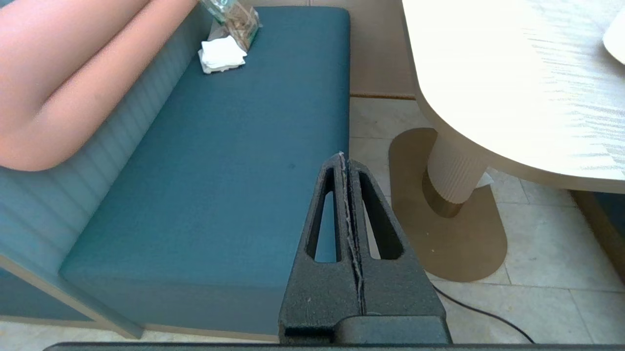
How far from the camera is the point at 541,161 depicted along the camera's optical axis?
0.336 m

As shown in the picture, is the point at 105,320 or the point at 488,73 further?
the point at 105,320

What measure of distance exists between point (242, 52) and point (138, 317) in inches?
31.67

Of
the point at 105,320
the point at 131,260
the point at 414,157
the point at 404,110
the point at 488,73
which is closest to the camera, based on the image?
the point at 488,73

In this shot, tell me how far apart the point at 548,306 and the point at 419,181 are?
0.566m

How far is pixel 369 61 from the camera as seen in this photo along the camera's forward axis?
1478mm

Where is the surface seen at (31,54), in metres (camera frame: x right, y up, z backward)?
(-0.408, 0.179, -0.457)

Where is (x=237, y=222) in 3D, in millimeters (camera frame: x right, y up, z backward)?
(-149, -86, -626)

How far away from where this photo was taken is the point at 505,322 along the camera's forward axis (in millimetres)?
930

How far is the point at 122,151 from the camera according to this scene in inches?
28.22

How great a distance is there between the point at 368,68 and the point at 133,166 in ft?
3.751

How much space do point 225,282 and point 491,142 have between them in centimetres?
47.1

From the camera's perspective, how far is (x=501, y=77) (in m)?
0.439

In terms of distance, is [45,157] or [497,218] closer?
[45,157]

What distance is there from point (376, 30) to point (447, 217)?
83.5cm

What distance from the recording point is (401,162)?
4.345 feet

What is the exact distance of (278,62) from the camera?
1.003 meters

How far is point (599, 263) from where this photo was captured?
1.045m

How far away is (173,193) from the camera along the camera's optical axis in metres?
0.672

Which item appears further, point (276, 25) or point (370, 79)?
point (370, 79)

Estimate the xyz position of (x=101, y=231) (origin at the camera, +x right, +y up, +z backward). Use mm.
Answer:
(-409, -103, -611)

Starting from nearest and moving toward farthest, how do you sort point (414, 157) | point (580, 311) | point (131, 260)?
point (131, 260) → point (580, 311) → point (414, 157)

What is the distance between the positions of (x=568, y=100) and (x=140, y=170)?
0.783m
